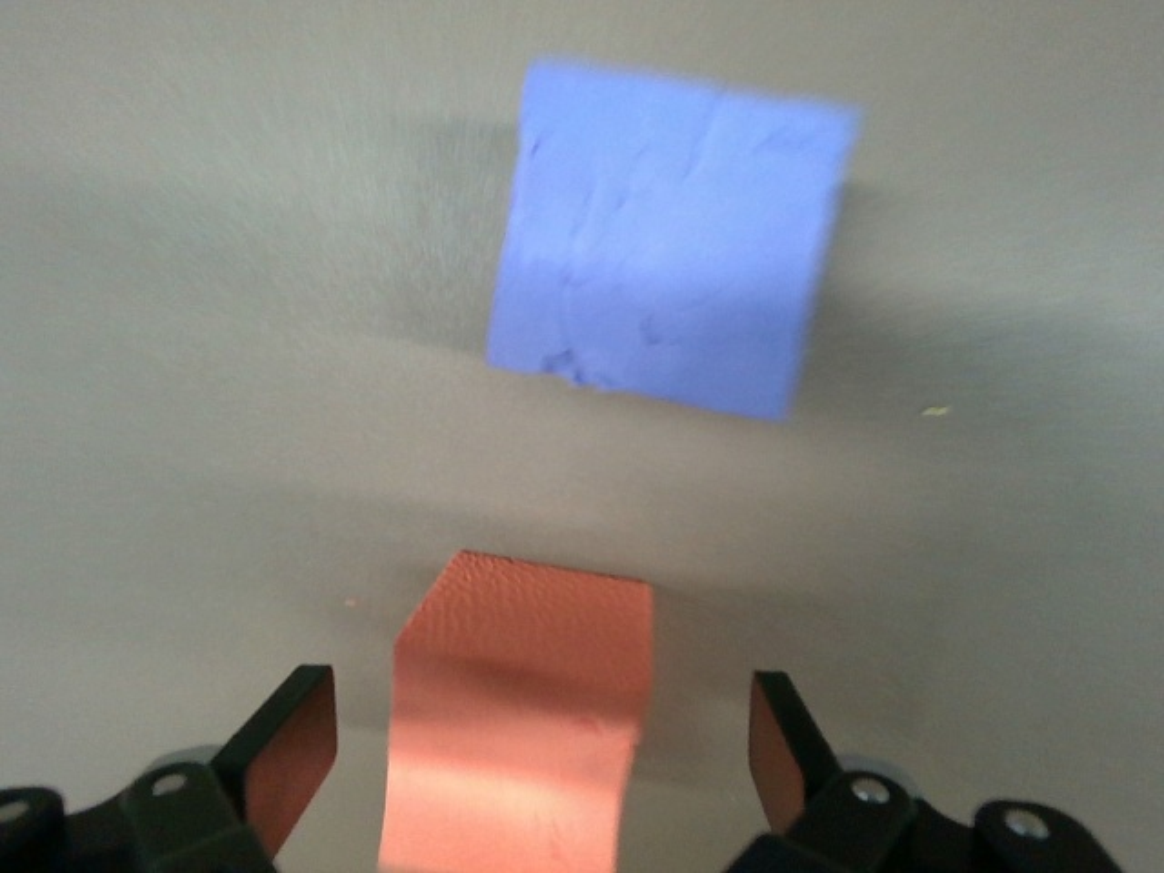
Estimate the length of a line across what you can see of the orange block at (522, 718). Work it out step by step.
Actual span ≈ 5.7 cm
Opposite edges: (391, 709), (643, 728)
Span in the image = √((643 - 391)² + (728 - 709)²) = 253 px
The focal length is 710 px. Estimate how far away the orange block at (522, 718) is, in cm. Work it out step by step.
Distance = focal length × actual span / span in the image = 710 × 5.7 / 253 = 16.0 cm
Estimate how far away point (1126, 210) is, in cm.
18.3
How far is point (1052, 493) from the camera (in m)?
0.201
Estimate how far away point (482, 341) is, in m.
0.204
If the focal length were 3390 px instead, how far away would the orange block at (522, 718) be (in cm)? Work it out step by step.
Distance = focal length × actual span / span in the image = 3390 × 5.7 / 253 = 76.4 cm
